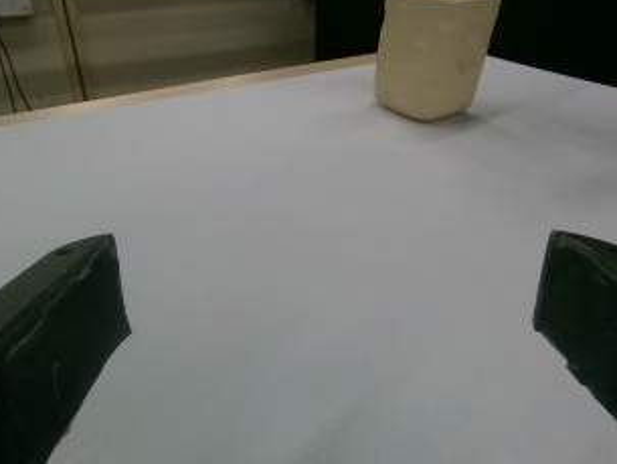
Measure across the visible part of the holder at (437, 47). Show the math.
Actual size ≈ 9.9 cm
Opposite edges: (378, 42), (483, 62)
Size in the image = √((483 − 378)² + (62 − 42)²) = 107 px
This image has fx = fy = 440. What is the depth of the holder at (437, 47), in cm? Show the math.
Depth = focal length × actual size / size in the image = 440 × 9.9 / 107 = 40.7 cm
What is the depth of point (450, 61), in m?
0.39
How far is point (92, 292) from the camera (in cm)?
7.5
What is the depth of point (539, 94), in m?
0.51
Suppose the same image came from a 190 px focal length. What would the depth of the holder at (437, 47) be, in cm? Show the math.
Depth = focal length × actual size / size in the image = 190 × 9.9 / 107 = 17.6 cm
